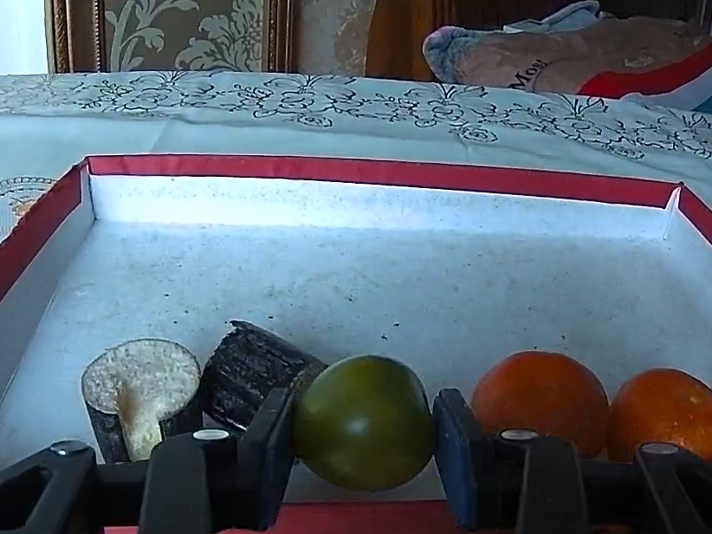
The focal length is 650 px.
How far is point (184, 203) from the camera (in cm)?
30.8
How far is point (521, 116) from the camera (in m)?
0.521
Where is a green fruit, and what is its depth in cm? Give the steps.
Pixel: (364, 424)
Opposite edges: (363, 356), (363, 491)
Apparent span = 491 - 356 = 135 px
True span ≈ 3.0 cm
Depth = focal length · true span / apparent span = 650 · 3.0 / 135 = 14.4 cm
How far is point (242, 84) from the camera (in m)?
0.541
